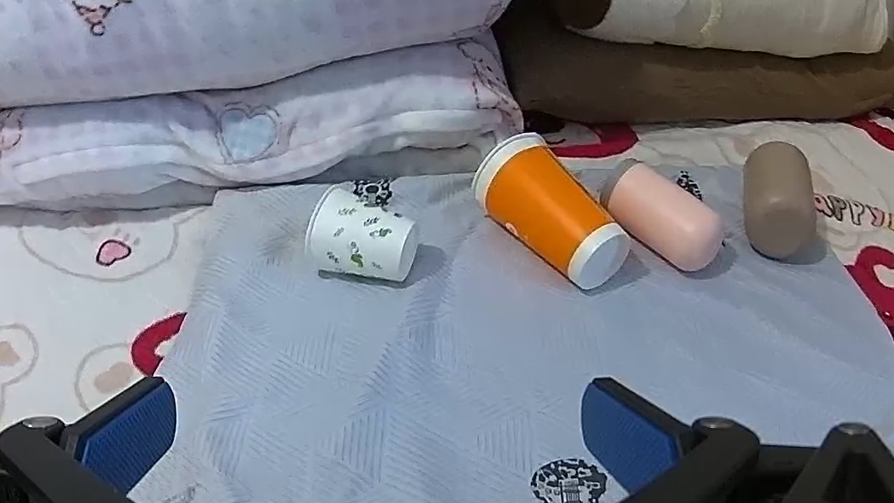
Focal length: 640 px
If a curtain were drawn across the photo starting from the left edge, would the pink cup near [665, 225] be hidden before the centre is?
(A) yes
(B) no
(B) no
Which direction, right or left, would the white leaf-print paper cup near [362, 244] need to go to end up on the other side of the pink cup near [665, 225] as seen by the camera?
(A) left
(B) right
(B) right
